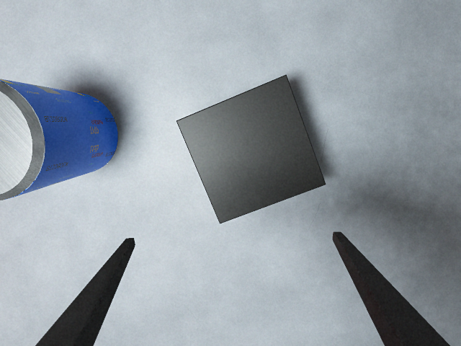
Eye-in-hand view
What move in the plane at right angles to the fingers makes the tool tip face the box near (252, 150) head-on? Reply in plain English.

You'd go 1.6 cm to the right and 0.6 cm up.

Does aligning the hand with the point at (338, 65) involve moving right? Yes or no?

yes

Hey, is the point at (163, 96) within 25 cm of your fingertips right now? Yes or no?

yes

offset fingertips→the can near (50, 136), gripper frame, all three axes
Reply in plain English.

You'd move 11.0 cm to the left, 3.0 cm up and 6.2 cm forward.

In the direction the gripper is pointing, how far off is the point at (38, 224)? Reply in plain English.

Around 14.1 cm to go.

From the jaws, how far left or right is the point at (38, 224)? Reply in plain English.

Close to 19.4 cm to the left.

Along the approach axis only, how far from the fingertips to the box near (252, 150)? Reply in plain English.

Around 10.3 cm to go.

